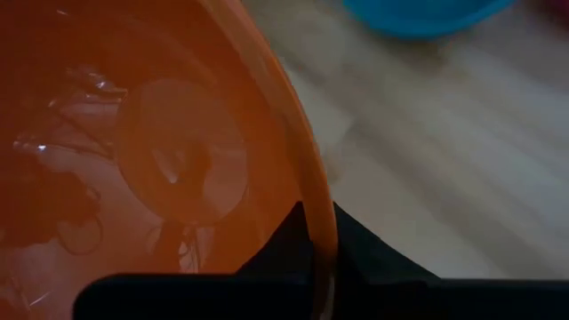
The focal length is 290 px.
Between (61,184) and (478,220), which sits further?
(478,220)

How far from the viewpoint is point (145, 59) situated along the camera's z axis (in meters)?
0.125

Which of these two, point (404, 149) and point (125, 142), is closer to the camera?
point (125, 142)

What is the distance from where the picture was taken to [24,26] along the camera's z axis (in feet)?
0.389

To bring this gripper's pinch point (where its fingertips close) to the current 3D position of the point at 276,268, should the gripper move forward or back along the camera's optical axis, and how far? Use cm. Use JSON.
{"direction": "back", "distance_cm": 5.1}

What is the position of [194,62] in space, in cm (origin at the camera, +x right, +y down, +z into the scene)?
(-3.9, -4.1, 12.1)

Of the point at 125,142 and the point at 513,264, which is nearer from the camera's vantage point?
the point at 125,142

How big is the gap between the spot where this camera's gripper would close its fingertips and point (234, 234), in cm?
4.8

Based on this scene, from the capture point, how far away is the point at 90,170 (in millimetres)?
144

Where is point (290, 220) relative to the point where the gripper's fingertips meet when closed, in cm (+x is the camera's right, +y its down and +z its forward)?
(-1.0, -0.1, -2.4)

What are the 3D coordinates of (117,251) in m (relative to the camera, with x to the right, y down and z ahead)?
(-0.087, 0.046, 0.147)

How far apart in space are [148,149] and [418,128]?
0.229 m

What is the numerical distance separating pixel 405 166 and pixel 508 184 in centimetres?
8.2

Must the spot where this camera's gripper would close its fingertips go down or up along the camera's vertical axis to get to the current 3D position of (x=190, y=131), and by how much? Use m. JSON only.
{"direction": "up", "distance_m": 0.032}

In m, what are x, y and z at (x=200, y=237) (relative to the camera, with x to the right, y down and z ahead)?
(-0.043, 0.038, 0.143)

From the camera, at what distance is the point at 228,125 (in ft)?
0.431

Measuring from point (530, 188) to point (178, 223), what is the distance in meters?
0.269

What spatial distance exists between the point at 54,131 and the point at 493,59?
12.86 inches

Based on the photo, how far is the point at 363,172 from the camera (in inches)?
10.94

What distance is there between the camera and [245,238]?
134 millimetres

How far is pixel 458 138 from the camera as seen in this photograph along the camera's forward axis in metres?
0.256

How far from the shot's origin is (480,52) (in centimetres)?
25.8

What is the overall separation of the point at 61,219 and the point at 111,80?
0.074 meters

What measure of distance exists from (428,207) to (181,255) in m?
0.211

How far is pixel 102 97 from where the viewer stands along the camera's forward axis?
137 millimetres
